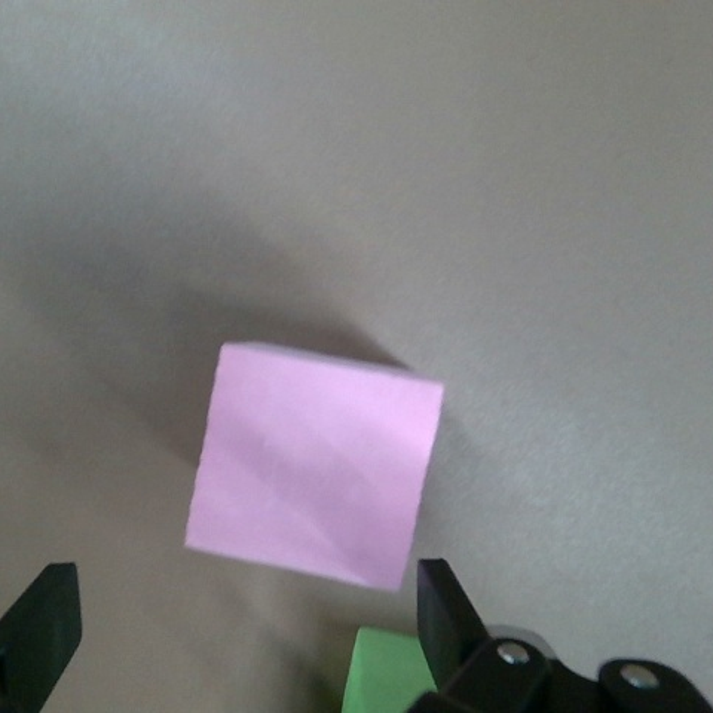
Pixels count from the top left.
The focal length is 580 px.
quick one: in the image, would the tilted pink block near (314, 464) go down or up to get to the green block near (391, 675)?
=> down
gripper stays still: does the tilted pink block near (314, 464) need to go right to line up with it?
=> no
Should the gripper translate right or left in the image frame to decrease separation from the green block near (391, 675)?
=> right
